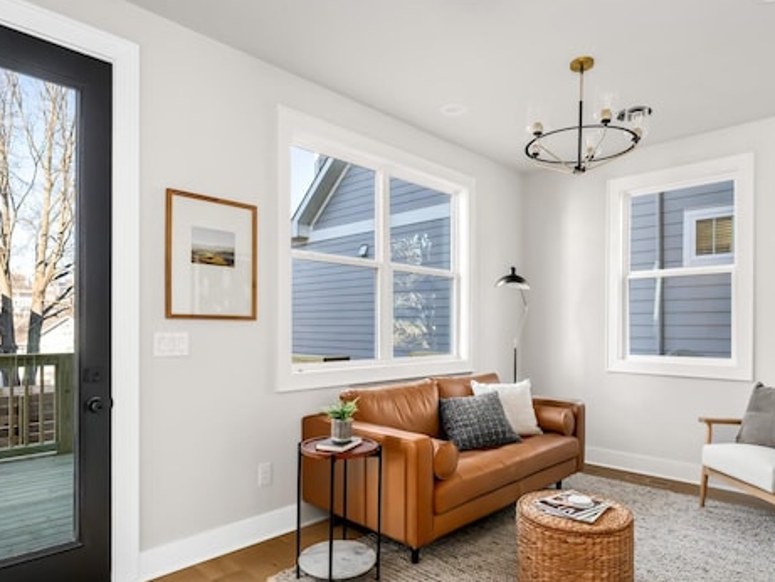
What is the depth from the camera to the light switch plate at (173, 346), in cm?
270.3
